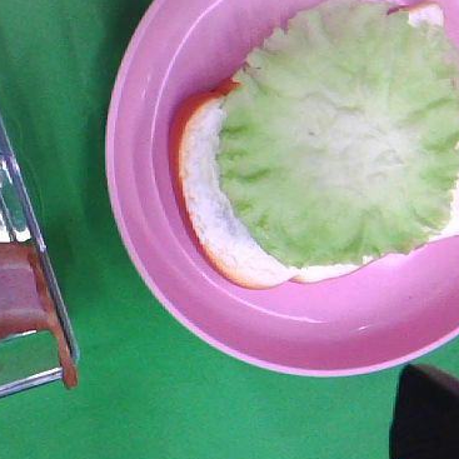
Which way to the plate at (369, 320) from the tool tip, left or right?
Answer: right
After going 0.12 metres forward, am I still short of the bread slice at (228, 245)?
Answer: yes
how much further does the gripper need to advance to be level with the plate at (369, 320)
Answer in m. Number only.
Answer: 0.172
